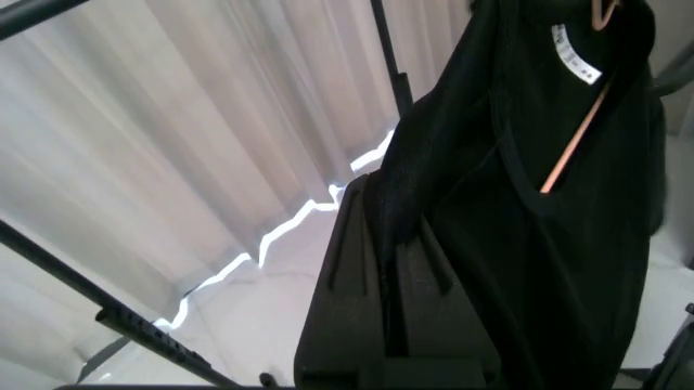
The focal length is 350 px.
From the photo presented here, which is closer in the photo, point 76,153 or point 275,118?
point 76,153

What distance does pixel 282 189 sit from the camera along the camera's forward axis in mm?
1618

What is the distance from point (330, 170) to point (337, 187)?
0.100 m

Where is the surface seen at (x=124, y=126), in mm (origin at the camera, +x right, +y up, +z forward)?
(-696, 225, 1104)

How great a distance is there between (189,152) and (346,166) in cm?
71.3

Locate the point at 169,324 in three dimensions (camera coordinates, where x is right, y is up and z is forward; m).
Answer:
(-0.729, -0.530, 1.460)

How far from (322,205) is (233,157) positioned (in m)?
0.479

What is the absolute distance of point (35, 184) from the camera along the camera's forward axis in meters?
1.031

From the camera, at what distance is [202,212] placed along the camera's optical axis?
1.415 metres

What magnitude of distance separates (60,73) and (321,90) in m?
0.889

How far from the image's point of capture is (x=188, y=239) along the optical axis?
143.6 cm

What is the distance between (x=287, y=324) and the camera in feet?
4.256

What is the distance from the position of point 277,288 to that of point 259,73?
0.839 m

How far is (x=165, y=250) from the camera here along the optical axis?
139.5 centimetres

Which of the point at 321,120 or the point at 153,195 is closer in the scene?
the point at 153,195

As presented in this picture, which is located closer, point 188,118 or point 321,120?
point 188,118

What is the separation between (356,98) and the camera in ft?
5.407

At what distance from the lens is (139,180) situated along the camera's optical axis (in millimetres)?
1211

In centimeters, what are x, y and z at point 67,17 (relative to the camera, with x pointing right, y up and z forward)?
(-71.1, 46.1, 89.4)

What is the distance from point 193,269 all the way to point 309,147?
2.389ft

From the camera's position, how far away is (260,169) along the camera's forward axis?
4.950 ft
